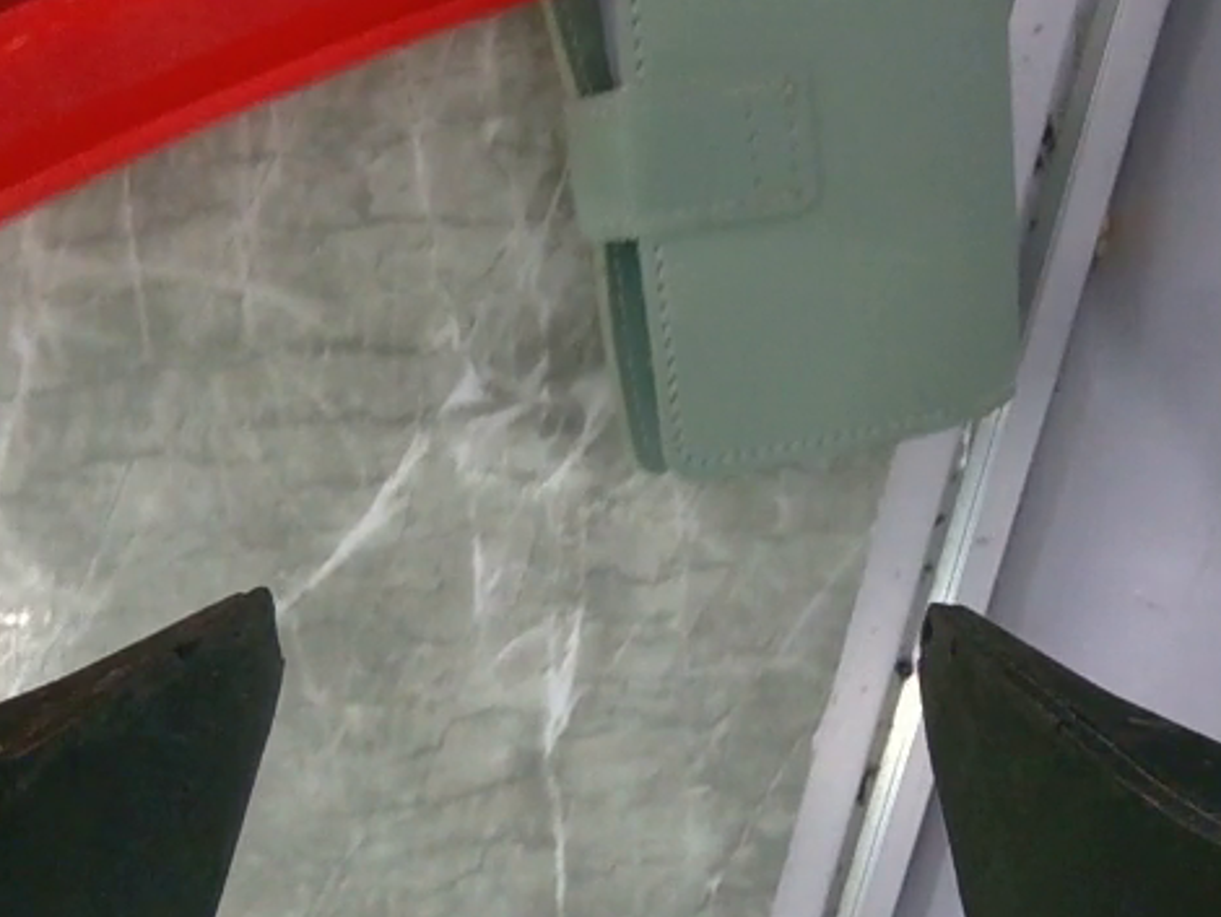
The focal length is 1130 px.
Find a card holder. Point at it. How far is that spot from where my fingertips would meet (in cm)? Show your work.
Where the fingertips would meet: pixel (592, 622), depth ≈ 14.9 cm
Card holder: pixel (780, 37), depth ≈ 16.7 cm
Ahead = object depth - fingertip depth = 16.7 - 14.9 = 1.8 cm
Right of the fingertips ≈ 2.7 cm
Down from the fingertips ≈ -8.4 cm
Distance = √(ahead² + right² + down²) = √(1.8² + 2.7² + (-8.4)²) = 9.0 cm
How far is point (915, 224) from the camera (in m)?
0.182
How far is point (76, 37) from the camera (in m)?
0.140
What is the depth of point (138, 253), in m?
0.190
